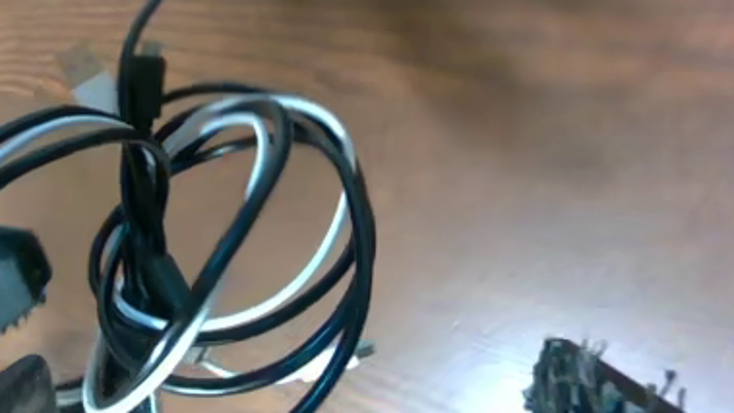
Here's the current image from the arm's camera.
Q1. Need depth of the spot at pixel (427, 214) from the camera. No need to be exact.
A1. approx. 13 inches

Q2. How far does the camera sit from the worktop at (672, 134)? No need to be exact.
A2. approx. 10 inches

